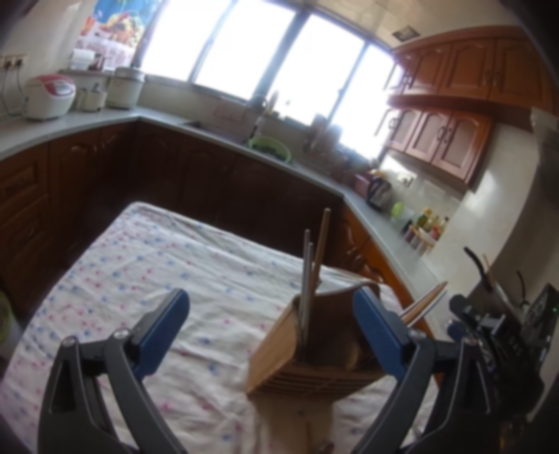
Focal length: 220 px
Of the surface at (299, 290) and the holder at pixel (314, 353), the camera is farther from the surface at (299, 290).
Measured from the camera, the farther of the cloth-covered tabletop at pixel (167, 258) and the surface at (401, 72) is the surface at (401, 72).
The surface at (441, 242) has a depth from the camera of 32.1 in.
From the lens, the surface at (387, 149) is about 72.6 in away.
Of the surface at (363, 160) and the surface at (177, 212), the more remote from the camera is the surface at (363, 160).
